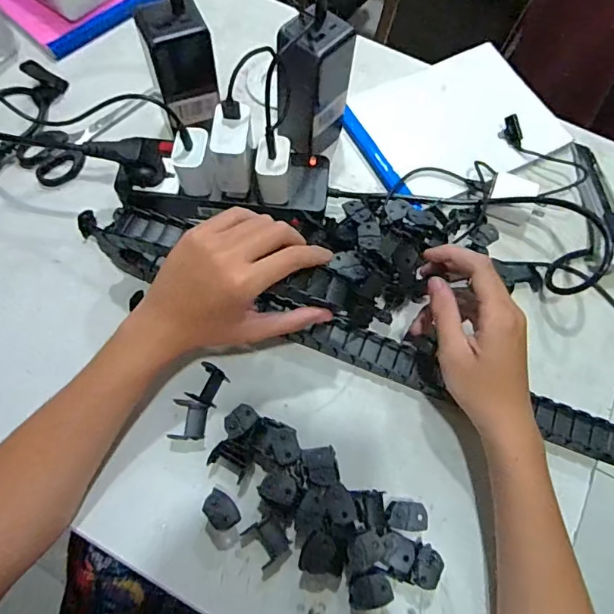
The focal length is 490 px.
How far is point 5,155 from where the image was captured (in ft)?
1.640

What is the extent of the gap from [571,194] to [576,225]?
0.140 feet

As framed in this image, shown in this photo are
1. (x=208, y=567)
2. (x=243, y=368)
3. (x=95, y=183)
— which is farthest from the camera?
(x=95, y=183)

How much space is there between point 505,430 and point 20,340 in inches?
15.99

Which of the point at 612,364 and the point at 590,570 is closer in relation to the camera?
the point at 612,364

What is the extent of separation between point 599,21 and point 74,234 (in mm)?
682

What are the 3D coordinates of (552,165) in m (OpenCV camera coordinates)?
(0.265, -0.153, 0.529)

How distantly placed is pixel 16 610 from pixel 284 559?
955 mm

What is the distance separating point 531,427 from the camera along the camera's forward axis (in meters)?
0.347

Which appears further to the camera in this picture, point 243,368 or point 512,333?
point 243,368

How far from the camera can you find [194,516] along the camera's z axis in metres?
0.382

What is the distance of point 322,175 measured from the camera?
47.3cm

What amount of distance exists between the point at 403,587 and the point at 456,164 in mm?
411

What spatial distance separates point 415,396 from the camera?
0.426 m

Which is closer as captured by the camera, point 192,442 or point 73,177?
point 192,442

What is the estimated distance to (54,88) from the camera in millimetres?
540

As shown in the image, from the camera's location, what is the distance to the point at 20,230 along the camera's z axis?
0.471 meters

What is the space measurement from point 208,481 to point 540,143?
0.482 meters

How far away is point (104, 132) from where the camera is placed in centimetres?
52.9

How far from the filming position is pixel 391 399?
422 millimetres

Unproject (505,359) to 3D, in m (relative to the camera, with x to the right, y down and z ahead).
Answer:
(0.135, 0.036, 0.333)

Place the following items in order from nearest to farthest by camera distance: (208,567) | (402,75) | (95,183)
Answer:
(208,567)
(95,183)
(402,75)

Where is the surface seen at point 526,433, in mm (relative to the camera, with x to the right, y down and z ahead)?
(152, 88, 340)
